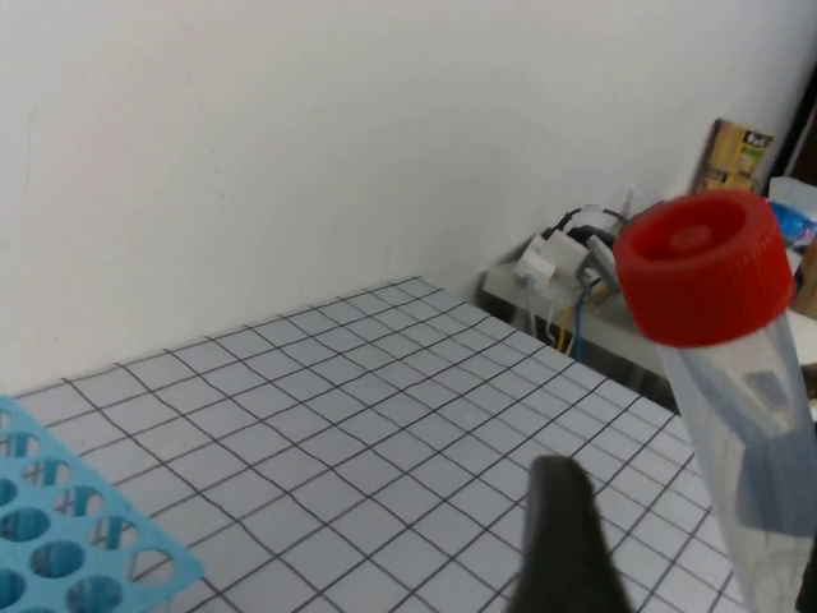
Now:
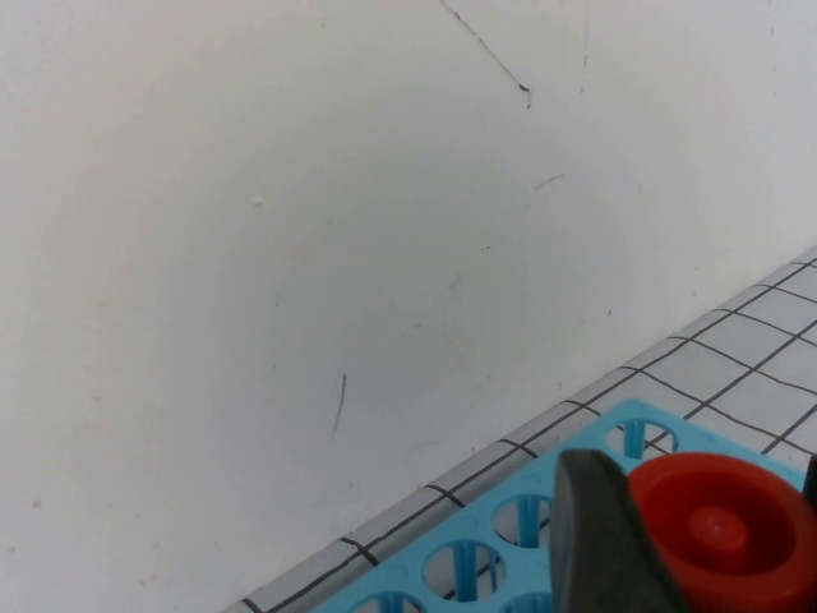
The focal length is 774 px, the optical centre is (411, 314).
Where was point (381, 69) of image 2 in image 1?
out of view
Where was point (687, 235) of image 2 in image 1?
[130, 286]
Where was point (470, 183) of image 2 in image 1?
out of view
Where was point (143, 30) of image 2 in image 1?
out of view
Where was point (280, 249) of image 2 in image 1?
out of view
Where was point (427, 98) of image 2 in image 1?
out of view
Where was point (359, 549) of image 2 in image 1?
out of view
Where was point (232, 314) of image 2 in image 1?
out of view
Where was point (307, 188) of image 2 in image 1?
out of view
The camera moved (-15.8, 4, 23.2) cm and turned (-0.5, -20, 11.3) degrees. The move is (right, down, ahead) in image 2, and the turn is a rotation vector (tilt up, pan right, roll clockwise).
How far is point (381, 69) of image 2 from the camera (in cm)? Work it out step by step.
Match in image 1: out of view, so can't triangulate
Depth ≈ 28.1 cm
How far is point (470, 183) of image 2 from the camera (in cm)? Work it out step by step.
Match in image 1: out of view, so can't triangulate
Depth ≈ 32.7 cm
